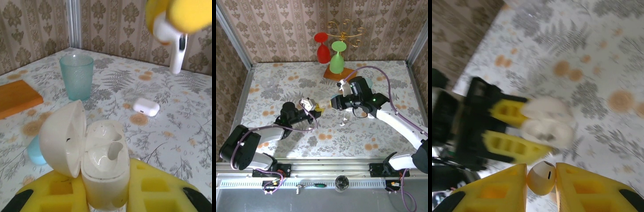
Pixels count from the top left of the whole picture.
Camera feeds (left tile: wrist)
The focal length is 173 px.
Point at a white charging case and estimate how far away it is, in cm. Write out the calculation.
Pixel: (105, 170)
Endpoints: (52, 113), (127, 185)
Span in pixels = √((127 − 52)² + (185 − 113)²) = 104 px
Real span ≈ 4.2 cm
Distance from the camera = focal length × real span ÷ span in pixels = 173 × 4.2 ÷ 104 = 7.0 cm
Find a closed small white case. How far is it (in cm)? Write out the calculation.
Pixel: (146, 107)
Endpoints: (134, 102), (158, 111)
Span in pixels = √((158 − 134)² + (111 − 102)²) = 26 px
Real span ≈ 5.6 cm
Distance from the camera = focal length × real span ÷ span in pixels = 173 × 5.6 ÷ 26 = 37.3 cm
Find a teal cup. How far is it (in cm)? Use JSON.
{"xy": [76, 78], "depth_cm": 37.8}
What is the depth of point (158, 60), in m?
0.694
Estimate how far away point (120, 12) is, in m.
0.669
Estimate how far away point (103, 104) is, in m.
0.424
